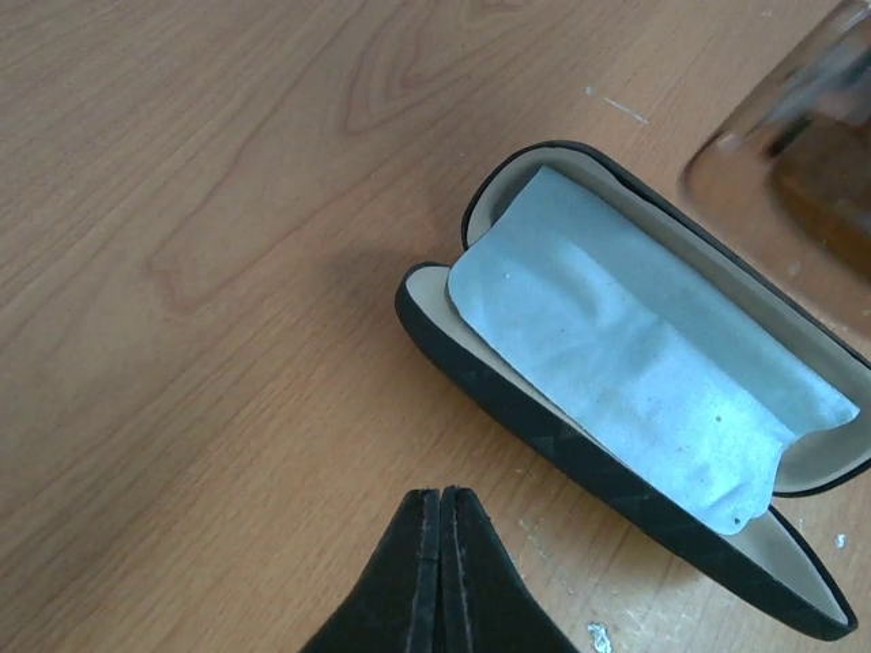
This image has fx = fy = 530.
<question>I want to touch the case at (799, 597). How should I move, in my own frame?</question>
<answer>9.4 centimetres to the right, 4.9 centimetres down, 2.4 centimetres forward.</answer>
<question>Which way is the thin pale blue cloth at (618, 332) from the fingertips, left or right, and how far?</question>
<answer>6.4 centimetres to the right.</answer>
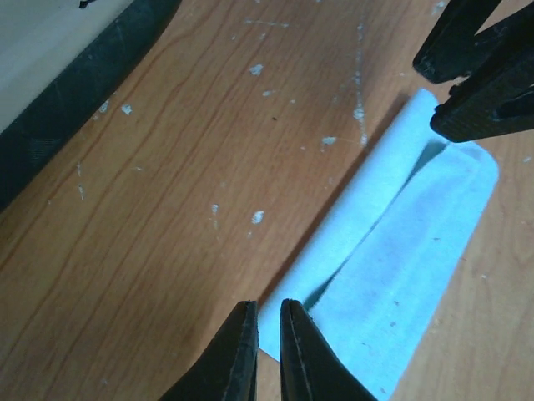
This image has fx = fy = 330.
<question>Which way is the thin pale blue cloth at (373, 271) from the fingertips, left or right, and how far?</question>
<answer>4.5 centimetres to the right.</answer>
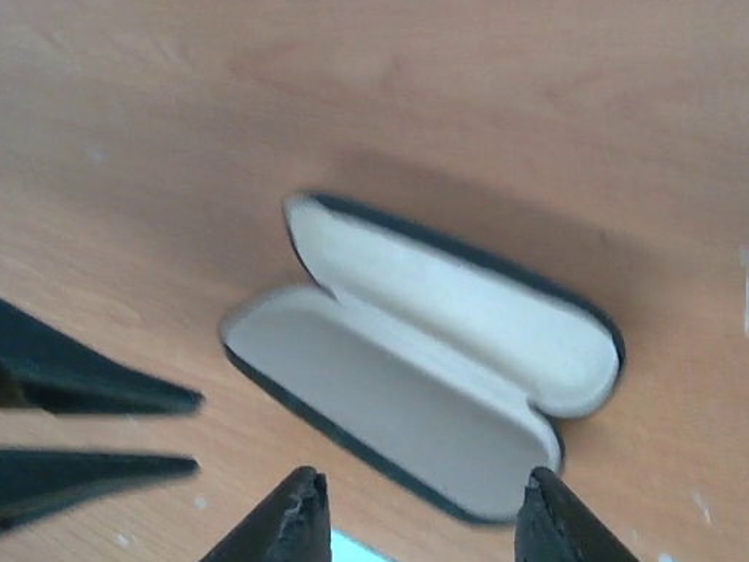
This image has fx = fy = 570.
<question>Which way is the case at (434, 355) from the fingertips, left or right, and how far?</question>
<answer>0.6 centimetres to the right.</answer>
